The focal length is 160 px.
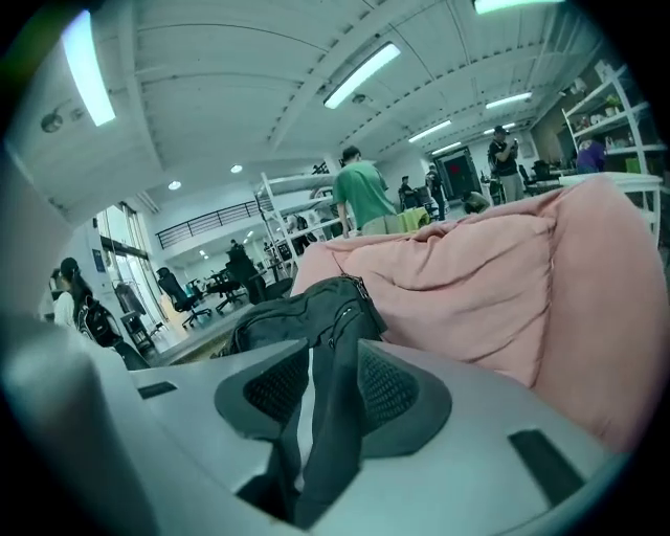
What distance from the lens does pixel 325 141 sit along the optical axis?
10.089ft

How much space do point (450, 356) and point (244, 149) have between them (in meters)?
3.489

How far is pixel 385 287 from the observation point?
26.8 cm

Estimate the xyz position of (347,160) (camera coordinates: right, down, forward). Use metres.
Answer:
(0.130, -1.100, 1.479)

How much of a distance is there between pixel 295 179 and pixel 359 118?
1.997 metres

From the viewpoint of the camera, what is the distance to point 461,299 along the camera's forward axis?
0.582 feet

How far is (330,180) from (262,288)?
2.405 meters

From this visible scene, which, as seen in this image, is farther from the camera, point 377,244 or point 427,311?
point 377,244

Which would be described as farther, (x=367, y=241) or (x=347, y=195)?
(x=347, y=195)

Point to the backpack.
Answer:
(305, 320)

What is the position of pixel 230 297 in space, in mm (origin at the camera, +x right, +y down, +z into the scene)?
(-1828, 567, 2476)

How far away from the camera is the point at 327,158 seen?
10.860 ft

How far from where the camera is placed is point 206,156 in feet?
6.257

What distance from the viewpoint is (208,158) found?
1.967m

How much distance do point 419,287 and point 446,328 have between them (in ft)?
0.234

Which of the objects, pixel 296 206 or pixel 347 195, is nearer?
pixel 347 195

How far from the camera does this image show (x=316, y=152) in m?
3.118

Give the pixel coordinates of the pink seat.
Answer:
(504, 282)

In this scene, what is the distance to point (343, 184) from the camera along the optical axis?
1386 mm
